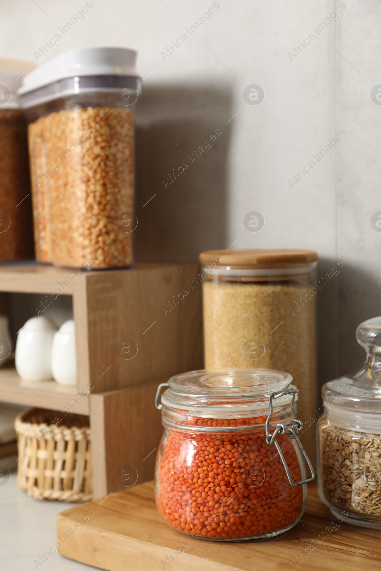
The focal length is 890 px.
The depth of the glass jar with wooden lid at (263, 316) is 74.6 cm.
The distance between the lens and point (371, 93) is 76.1 cm.
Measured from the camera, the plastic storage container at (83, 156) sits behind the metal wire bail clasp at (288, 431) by 14.3 cm.
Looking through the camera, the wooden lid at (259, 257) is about 74.2 cm away.
